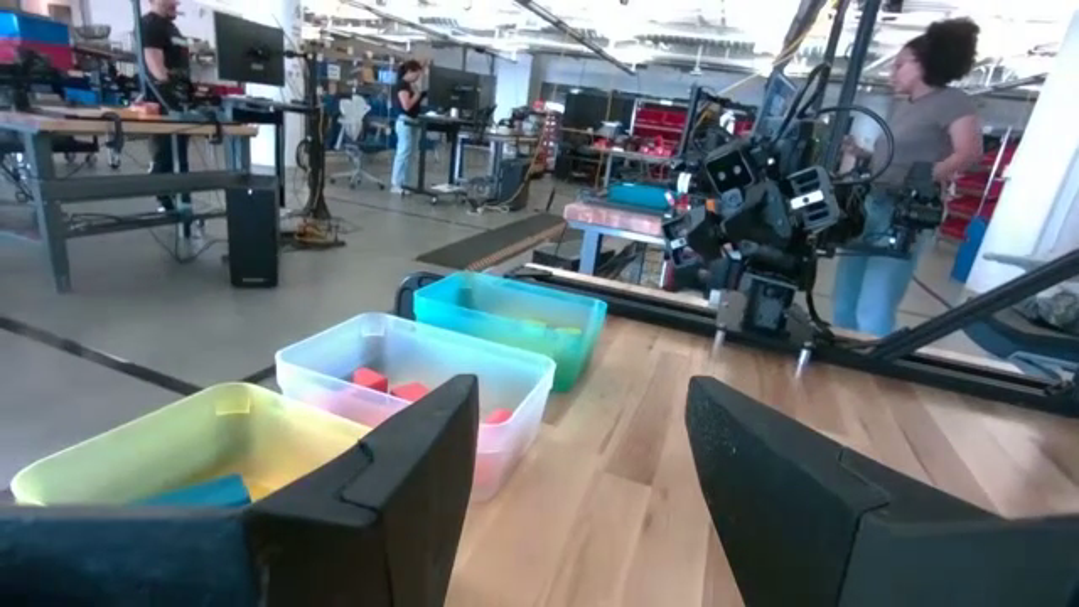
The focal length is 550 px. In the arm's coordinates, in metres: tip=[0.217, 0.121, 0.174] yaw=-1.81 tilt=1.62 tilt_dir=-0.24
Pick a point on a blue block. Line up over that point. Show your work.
Blue block: pixel (223, 491)
Where the gripper would land: below the picture
Gap right in the picture ≈ -0.170 m
Gap up in the picture ≈ 0.154 m
Picture right, in the arm's axes = (cos(yaw), sin(yaw)) = (cos(-1.81), sin(-1.81)) = (-0.237, -0.972)
Picture up, in the arm's axes = (-sin(yaw), cos(yaw)) = (0.972, -0.237)
Move = gap right · picture right + gap up · picture up = -0.170 · (-0.237, -0.972) + 0.154 · (0.972, -0.237) = (0.190, 0.129) m
Target = tip + move = (0.217, 0.121) + (0.190, 0.129) = (0.407, 0.250) m
Length of the move = √(0.190² + 0.129²) = 0.230 m
Already lined up (within 0.02 m)? 0.230 ≥ 0.02, so no
